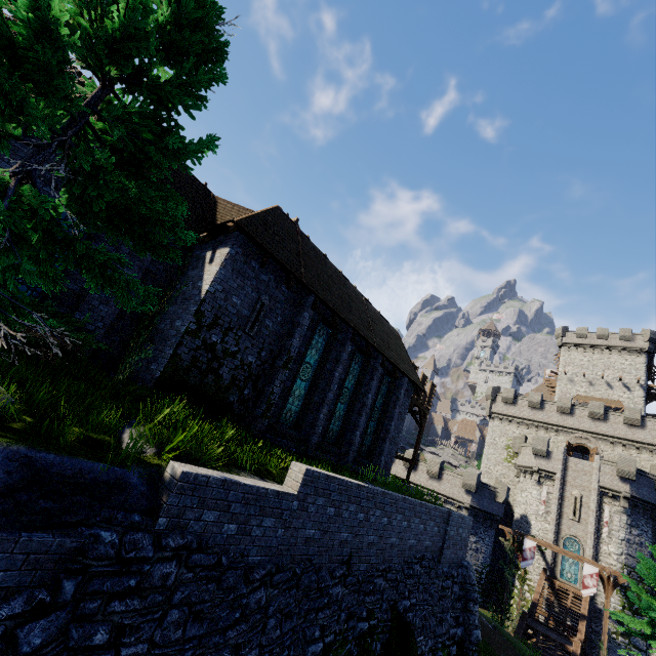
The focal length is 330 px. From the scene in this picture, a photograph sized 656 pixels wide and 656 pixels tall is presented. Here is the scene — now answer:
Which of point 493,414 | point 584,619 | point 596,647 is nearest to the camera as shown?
point 584,619

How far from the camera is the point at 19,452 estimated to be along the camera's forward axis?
4340 mm

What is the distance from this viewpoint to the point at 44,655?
4.02 meters

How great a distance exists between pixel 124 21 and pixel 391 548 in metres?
14.0

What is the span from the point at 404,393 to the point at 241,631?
14646mm

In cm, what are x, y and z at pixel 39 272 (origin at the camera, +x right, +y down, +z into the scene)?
(-514, -100, 585)

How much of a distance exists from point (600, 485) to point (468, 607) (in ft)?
86.3

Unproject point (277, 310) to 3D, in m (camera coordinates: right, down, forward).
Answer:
(-1.96, -0.69, 12.70)

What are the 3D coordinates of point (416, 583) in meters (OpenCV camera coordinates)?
(3.25, 9.39, 12.04)

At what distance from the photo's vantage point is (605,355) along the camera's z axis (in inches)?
1919

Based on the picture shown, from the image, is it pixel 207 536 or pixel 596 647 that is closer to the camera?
pixel 207 536

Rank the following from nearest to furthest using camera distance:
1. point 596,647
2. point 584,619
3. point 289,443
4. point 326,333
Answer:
point 289,443
point 326,333
point 584,619
point 596,647

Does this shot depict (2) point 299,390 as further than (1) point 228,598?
Yes

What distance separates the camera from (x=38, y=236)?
4.72 metres

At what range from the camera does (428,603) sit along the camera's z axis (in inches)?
494

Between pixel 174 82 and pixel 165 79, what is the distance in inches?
15.5

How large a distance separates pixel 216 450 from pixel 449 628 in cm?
1380

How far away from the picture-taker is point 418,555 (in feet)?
40.4

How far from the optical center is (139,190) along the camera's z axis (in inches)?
183

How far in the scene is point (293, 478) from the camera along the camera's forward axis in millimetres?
7816

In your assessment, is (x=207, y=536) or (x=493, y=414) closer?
(x=207, y=536)

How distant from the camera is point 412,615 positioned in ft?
37.7

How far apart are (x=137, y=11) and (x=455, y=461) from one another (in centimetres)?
8112
